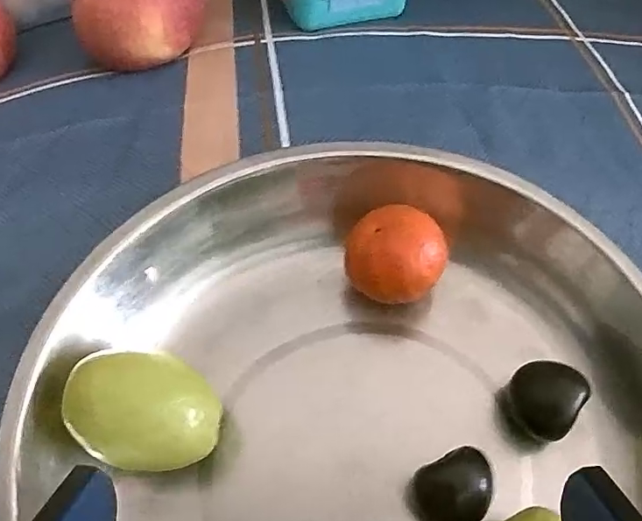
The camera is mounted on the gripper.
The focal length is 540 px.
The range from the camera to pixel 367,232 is 19cm.
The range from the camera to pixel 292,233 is 21cm.
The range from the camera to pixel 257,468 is 17cm.
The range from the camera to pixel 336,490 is 16cm.
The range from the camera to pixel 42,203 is 22cm.
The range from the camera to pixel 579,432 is 17cm.
